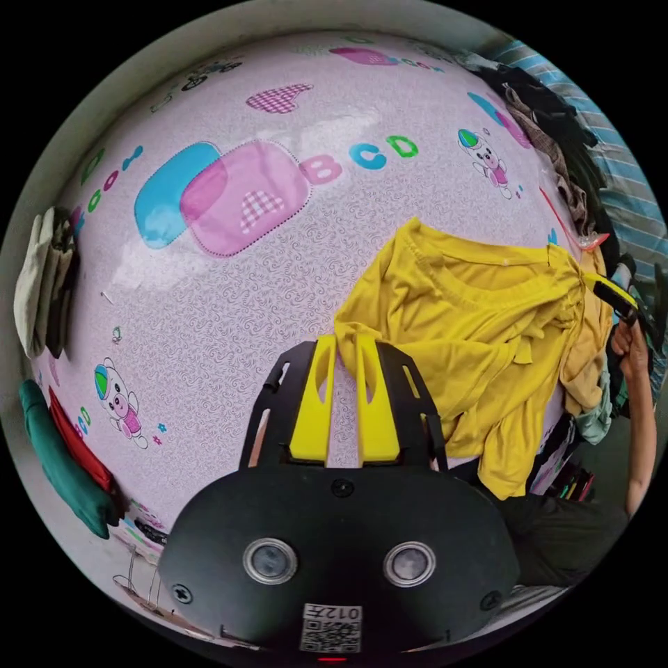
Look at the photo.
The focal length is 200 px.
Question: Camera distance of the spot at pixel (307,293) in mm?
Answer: roughly 219 millimetres

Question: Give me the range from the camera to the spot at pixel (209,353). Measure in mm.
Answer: roughly 213 millimetres

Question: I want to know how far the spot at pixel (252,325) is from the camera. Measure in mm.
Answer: roughly 216 millimetres

